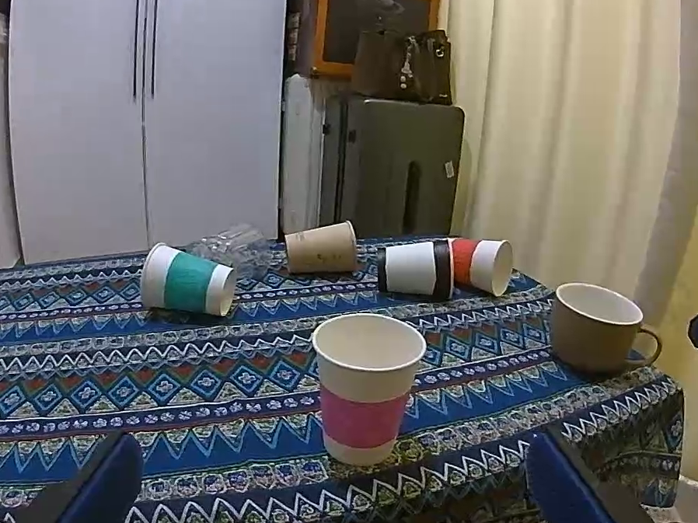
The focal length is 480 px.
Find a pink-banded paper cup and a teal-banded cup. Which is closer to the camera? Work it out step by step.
Pink-banded paper cup: pixel (379, 376), depth: about 28.8 cm
Teal-banded cup: pixel (176, 281), depth: about 48.8 cm
Compare the depths: 28.8 < 48.8
Closer: pink-banded paper cup
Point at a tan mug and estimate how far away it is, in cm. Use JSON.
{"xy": [595, 323], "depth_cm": 41.7}
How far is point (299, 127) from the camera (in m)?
1.623
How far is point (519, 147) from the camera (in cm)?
123.4
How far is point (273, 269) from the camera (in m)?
0.654
